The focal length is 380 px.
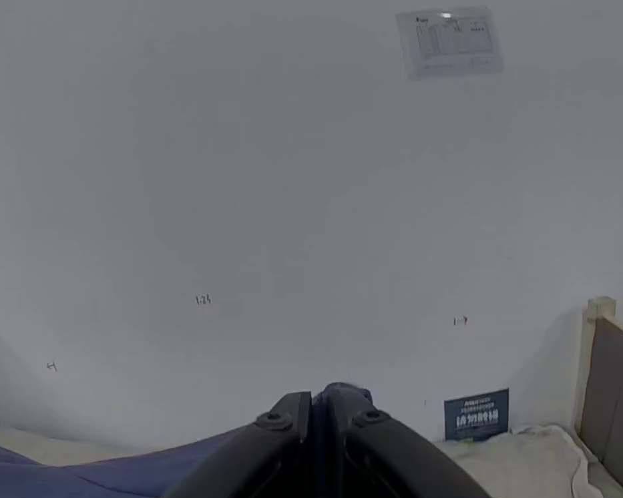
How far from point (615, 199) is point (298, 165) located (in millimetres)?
782

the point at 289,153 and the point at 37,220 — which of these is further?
the point at 37,220

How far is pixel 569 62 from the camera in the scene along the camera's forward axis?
68.4 cm

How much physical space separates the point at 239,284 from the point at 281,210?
20.2 centimetres

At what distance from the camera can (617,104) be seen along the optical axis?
0.68 meters

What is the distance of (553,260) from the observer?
781 mm

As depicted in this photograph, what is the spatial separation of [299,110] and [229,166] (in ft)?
0.66

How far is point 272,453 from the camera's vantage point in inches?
3.02

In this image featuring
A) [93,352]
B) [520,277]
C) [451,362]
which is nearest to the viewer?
[520,277]

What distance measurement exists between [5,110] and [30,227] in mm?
381

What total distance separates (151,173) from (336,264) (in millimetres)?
493

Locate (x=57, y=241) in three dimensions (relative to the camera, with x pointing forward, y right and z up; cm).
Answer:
(93.4, -72.9, 1.2)

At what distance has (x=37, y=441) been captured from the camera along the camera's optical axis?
0.99 metres

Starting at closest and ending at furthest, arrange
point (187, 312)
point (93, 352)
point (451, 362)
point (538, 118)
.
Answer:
point (538, 118) → point (451, 362) → point (187, 312) → point (93, 352)

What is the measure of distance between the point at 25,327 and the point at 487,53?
61.04 inches

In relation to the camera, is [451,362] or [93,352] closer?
[451,362]

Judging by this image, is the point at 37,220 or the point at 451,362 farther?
the point at 37,220

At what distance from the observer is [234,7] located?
29.73 inches

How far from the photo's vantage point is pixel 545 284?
31.24 inches

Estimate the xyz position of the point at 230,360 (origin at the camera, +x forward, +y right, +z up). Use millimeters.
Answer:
(924, -205, -282)

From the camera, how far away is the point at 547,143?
733 millimetres

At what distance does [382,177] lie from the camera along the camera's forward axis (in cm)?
79.8

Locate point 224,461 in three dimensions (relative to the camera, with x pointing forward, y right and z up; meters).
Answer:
(0.072, -0.019, -0.045)
